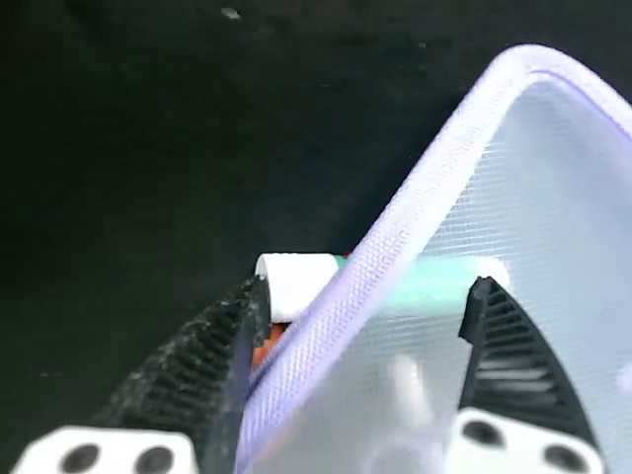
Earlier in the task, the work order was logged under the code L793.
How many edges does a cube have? A cube has twelve edges.
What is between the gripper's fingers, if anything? A mesh pouch's edge and a white-and-green pen
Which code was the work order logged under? The work order was logged under the code L793.
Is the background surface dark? Yes, it's nearly black.
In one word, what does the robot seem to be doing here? Grasping
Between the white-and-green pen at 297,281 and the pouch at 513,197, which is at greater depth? the pouch
